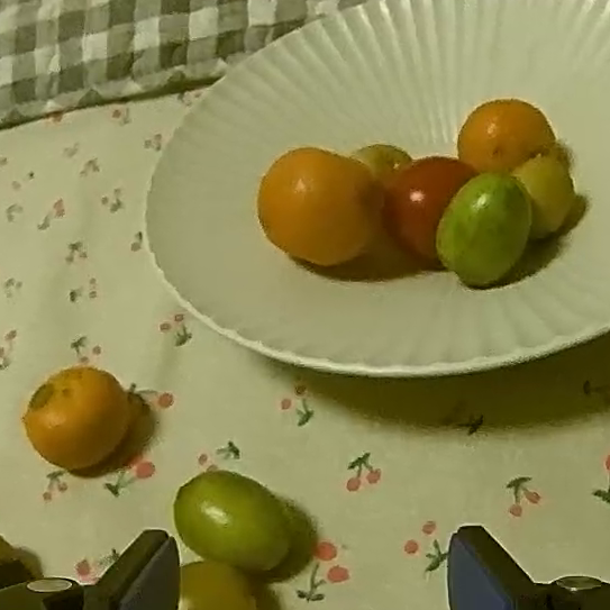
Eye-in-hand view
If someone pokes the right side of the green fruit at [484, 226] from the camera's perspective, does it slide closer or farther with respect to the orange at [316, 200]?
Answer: closer
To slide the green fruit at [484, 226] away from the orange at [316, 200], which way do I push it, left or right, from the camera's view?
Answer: right
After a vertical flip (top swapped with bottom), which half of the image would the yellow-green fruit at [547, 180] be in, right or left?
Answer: right
